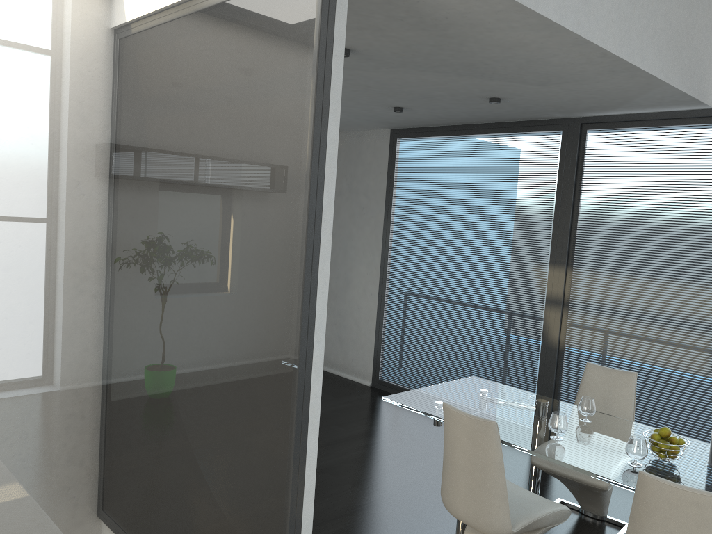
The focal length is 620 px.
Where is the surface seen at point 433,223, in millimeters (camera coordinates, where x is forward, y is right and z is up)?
(5958, 749, 420)

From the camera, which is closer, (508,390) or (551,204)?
(508,390)

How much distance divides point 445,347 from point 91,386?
4.55 metres

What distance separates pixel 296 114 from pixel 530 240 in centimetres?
368

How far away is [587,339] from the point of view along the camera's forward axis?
15.9ft

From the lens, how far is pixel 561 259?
500cm

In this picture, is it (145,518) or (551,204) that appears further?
(551,204)

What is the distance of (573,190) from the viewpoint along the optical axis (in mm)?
4921

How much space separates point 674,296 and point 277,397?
347 centimetres

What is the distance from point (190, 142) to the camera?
67.0 inches

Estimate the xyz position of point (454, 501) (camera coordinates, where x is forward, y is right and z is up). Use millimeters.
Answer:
(2930, 468, -1115)

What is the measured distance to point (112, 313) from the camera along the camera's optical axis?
160cm

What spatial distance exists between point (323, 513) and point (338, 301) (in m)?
3.37

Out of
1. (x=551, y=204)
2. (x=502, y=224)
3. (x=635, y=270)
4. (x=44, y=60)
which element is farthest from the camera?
(x=502, y=224)

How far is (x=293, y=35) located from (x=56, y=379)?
1195mm

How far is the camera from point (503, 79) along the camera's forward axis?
379 cm

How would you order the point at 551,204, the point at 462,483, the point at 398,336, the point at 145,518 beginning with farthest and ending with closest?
the point at 398,336
the point at 551,204
the point at 462,483
the point at 145,518

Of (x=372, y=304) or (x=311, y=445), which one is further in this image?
(x=372, y=304)

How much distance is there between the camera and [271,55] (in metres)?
1.86

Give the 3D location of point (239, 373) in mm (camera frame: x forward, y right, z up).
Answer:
(1904, -360, -330)

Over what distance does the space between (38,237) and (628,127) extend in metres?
4.34

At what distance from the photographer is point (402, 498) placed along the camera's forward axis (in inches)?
157

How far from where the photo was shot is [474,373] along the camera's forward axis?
562cm
